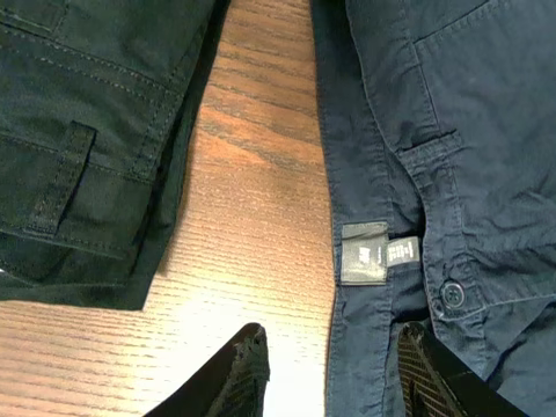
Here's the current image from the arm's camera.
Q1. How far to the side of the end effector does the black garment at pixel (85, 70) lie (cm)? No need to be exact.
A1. 11 left

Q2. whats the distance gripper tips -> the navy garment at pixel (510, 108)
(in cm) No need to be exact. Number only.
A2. 23

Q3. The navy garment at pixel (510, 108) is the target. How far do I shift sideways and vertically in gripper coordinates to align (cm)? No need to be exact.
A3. 12 right, 2 up

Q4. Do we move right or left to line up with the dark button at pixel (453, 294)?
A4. right

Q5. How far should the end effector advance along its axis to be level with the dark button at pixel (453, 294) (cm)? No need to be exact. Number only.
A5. 12

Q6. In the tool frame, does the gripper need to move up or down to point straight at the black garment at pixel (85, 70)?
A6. up

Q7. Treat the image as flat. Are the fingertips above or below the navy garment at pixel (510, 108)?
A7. below

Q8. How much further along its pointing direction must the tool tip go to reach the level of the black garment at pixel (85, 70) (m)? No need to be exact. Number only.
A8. 0.11

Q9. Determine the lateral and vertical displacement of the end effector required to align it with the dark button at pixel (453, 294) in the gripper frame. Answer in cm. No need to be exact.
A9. 8 right, 8 down

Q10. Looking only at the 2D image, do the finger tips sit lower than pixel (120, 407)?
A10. no

